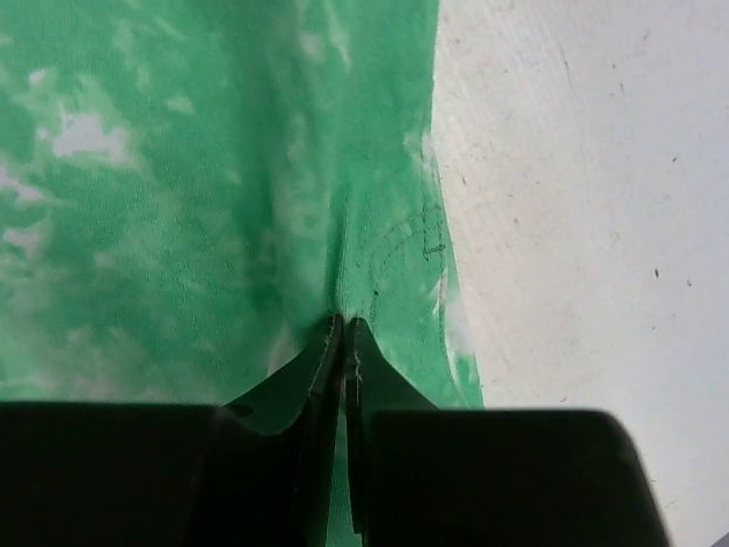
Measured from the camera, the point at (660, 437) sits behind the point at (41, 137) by 10.9 centimeters.
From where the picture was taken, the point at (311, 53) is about 13.7 centimeters away.
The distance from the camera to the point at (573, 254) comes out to 19.7 centimeters.
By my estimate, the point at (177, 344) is 15.3 centimeters from the camera.
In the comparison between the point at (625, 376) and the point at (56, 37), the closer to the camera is the point at (56, 37).
